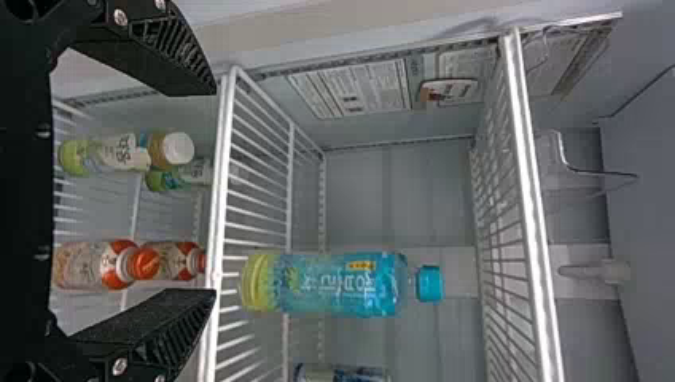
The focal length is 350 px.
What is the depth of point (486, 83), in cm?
42.9
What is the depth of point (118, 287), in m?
0.431
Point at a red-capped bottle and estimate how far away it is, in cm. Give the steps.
Location: (99, 266)
Edge pixels: (106, 242), (106, 288)
Size in pixels = 288 - 242 = 46 px
Real size ≈ 5.7 cm
Distance = focal length * real size / size in pixels = 350 * 5.7 / 46 = 43.4 cm
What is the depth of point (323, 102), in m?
0.485
